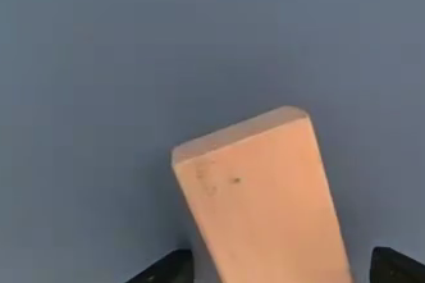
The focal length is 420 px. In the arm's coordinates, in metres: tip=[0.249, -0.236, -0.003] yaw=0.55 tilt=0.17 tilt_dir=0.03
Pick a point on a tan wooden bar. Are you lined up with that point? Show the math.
Tan wooden bar: at (268, 263)
Going straight down, the gripper lands at: (278, 268)
Error right in the picture: about -0.008 m
Error up in the picture: about 0.016 m
Picture right, in the arm's axes = (cos(yaw), sin(yaw)) = (cos(0.55), sin(0.55)) = (0.853, 0.523)
Picture up, in the arm's axes = (-sin(yaw), cos(yaw)) = (-0.523, 0.853)
Move = error right * picture right + error up * picture up = -0.008 * (0.853, 0.523) + 0.016 * (-0.523, 0.853) = (-0.015, 0.009) m
New position = tip + move = (0.249, -0.236) + (-0.015, 0.009) = (0.234, -0.227) m
Length of the move = sqrt((-0.015)^2 + 0.009^2) = 0.017 m
Lined up (within 0.02 m)? 0.017 < 0.02, so yes
